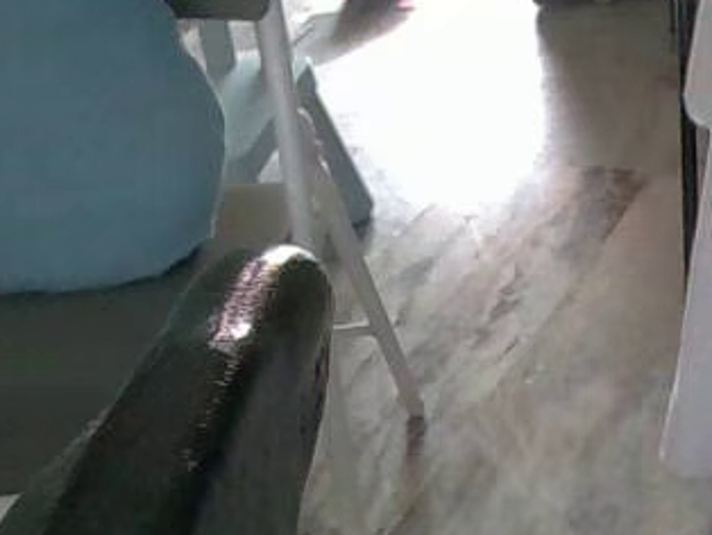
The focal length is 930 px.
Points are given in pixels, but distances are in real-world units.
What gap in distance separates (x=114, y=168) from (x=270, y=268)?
659 millimetres

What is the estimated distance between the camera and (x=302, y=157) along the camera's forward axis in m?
0.75

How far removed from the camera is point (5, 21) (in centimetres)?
69.6

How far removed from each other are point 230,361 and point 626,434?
102.1 centimetres

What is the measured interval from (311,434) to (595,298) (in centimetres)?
116.2

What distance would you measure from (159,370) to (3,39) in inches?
27.03

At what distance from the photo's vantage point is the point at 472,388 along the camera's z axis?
1.15 m

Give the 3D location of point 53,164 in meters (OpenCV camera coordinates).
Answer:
(-0.221, -0.078, 0.734)

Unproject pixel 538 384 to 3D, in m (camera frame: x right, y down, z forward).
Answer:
(0.226, 0.144, 1.127)

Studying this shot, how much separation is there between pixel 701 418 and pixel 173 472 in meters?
0.79

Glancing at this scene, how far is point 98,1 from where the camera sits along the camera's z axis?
685 millimetres

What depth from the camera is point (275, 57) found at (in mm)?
730

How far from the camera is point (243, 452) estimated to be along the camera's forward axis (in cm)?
7.2

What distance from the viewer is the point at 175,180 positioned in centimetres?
73.5

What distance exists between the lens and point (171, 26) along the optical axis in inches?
27.98

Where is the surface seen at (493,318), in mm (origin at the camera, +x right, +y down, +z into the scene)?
(186, 69, 1237)

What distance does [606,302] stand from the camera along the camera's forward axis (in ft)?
3.94
